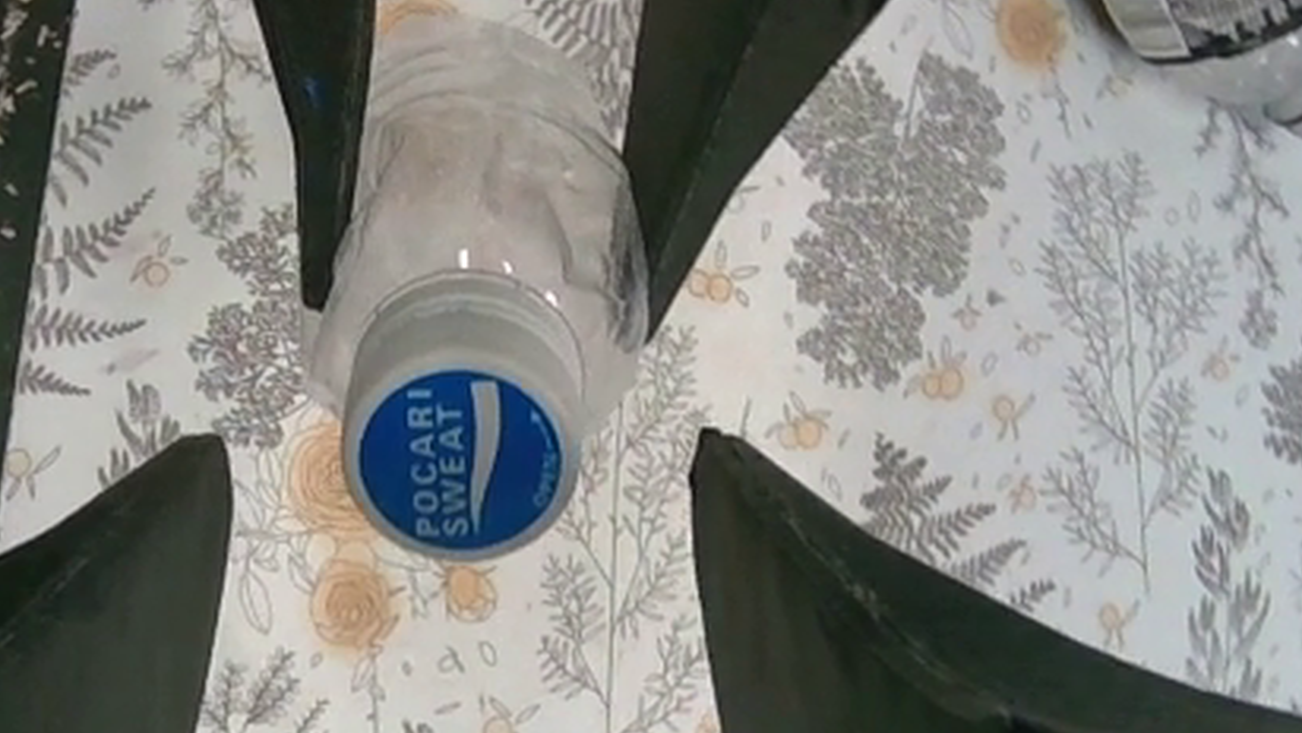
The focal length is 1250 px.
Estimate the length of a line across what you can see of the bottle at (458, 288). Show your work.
Actual span ~ 4.9 cm
Edge pixels: (336, 262), (642, 328)
Apparent span = sqrt((642 - 336)**2 + (328 - 262)**2) = 313 px
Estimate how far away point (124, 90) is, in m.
0.41
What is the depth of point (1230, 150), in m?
0.49
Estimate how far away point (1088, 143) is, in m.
0.48
